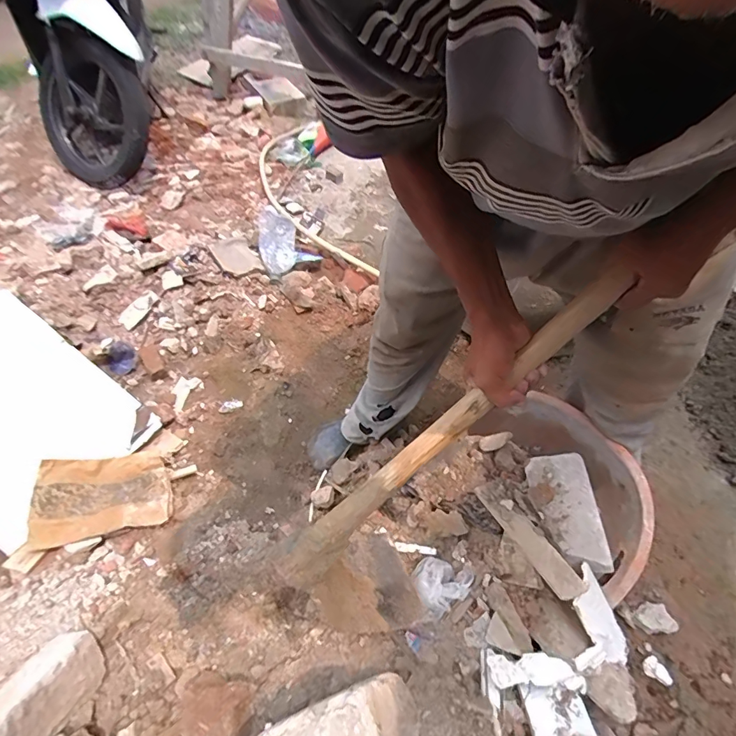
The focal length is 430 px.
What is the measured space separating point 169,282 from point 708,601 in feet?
4.731

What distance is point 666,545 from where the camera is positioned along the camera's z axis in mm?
890

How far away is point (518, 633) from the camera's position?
0.658m

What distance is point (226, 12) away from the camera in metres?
1.903

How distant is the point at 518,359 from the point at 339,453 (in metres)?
0.589

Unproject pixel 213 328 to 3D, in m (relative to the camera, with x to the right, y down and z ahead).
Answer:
(-0.433, -0.110, 1.214)

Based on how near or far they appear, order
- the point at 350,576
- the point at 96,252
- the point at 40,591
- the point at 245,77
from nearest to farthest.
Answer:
the point at 350,576, the point at 40,591, the point at 96,252, the point at 245,77

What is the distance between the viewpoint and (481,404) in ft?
1.693

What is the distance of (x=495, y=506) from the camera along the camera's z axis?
736mm

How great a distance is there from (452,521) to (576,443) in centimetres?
34.4

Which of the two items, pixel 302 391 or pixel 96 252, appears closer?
pixel 302 391

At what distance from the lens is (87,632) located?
651mm

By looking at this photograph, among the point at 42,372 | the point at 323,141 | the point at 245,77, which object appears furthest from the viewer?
the point at 245,77

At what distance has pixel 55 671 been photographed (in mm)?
594

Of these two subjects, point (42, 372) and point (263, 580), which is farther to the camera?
point (42, 372)

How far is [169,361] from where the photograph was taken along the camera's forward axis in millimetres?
1168

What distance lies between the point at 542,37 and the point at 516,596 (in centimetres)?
75.2

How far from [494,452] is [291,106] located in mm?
1935

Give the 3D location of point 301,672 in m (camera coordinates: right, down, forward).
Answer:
(-0.104, 0.480, 0.683)

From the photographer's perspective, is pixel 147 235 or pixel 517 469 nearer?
pixel 517 469

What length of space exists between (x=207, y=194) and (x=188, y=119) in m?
0.659

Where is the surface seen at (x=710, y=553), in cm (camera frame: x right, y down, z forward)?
(69.3, 37.6, 87.7)

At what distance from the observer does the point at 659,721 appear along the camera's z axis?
27.41 inches
